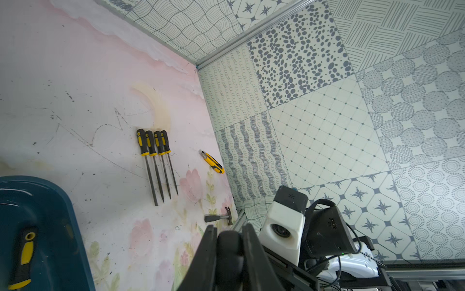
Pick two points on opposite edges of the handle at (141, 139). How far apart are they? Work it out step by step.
True span ≈ 6.3 cm
Endpoints: (139, 129), (145, 155)
Span in the image = √((145 − 139)² + (155 − 129)²) = 27 px
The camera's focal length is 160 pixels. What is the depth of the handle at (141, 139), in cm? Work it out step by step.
Depth = focal length × true span ÷ span in the image = 160 × 6.3 ÷ 27 = 37.3 cm
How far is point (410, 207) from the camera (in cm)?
56.9
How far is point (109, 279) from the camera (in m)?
0.277
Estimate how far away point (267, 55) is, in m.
0.741
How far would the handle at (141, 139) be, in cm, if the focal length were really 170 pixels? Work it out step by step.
Depth = focal length × true span ÷ span in the image = 170 × 6.3 ÷ 27 = 39.7 cm
